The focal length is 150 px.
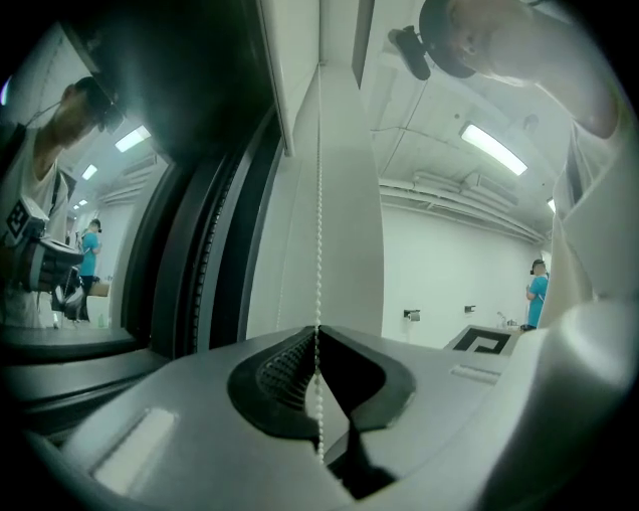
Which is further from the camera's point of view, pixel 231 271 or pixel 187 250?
pixel 231 271

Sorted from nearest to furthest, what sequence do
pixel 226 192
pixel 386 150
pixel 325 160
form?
pixel 226 192
pixel 325 160
pixel 386 150

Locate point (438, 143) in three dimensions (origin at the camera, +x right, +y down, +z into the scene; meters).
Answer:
(1.373, -1.285, 1.231)

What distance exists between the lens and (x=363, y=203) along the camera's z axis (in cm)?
28.7

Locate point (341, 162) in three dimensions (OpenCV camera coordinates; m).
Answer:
(0.051, -0.217, 0.318)

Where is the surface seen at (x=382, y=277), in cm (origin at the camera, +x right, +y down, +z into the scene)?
(10.9, 3.8, 25.0)

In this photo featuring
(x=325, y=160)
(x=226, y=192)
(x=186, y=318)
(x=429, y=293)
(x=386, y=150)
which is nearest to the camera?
(x=186, y=318)

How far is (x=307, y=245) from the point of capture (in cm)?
26.8

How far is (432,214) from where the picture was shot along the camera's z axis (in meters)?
2.071

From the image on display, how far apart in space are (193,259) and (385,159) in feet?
7.157

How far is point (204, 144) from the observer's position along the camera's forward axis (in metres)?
0.220

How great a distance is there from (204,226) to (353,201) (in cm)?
26.3

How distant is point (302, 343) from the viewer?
0.290 ft

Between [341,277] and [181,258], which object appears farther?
[341,277]

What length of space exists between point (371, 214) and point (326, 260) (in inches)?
4.97

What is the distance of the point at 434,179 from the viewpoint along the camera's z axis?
1.677m

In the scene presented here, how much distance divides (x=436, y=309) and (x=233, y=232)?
2.493 m

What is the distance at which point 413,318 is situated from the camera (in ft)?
5.636

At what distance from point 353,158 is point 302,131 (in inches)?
6.83

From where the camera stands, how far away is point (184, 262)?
0.167m

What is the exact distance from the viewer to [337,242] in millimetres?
268

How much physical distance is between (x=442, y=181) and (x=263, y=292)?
101.69 inches

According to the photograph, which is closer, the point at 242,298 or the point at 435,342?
the point at 242,298
